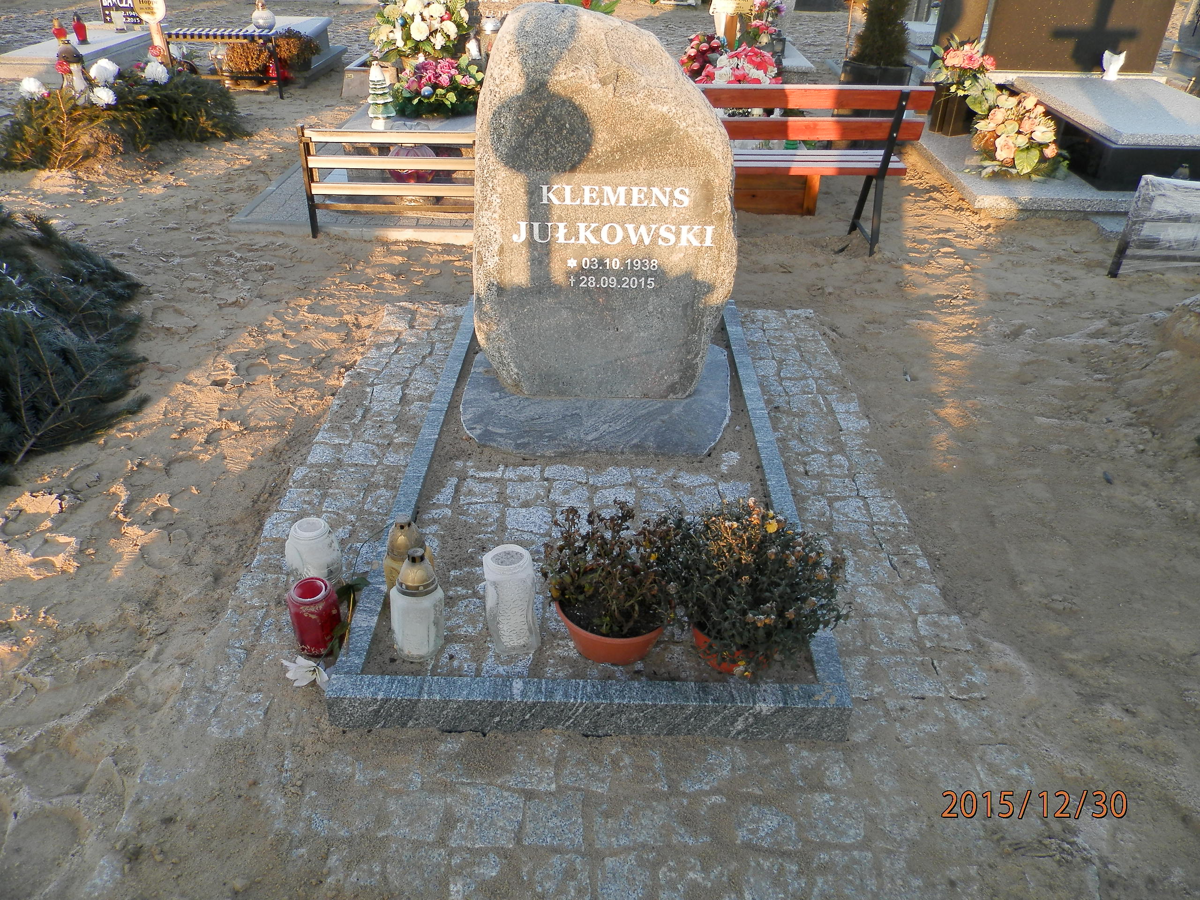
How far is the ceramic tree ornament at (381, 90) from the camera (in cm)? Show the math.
Opposite edges: (372, 63), (385, 128)
Real size ≈ 32.7 cm
Size in pixels = sqrt((385 - 372)^2 + (128 - 63)^2) = 66 px
Focal length ≈ 870 px
Distance from the camera = focal length * real size / size in pixels = 870 * 32.7 / 66 = 431.0 cm
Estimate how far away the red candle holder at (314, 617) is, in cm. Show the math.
Opposite edges: (302, 578), (321, 657)
Real size ≈ 15.8 cm
Size in pixels = sqrt((321 - 302)^2 + (657 - 578)^2) = 81 px
Distance from the camera = focal length * real size / size in pixels = 870 * 15.8 / 81 = 169.7 cm
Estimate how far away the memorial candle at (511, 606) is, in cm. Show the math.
Opposite edges: (505, 544), (515, 654)
Real size ≈ 21.0 cm
Size in pixels = sqrt((515 - 505)^2 + (654 - 544)^2) = 110 px
Distance from the camera = focal length * real size / size in pixels = 870 * 21.0 / 110 = 166.1 cm
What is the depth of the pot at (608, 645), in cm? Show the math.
Opposite edges: (554, 606), (662, 632)
Real size ≈ 21.3 cm
Size in pixels = sqrt((662 - 554)^2 + (632 - 606)^2) = 111 px
Distance from the camera = focal length * real size / size in pixels = 870 * 21.3 / 111 = 166.9 cm
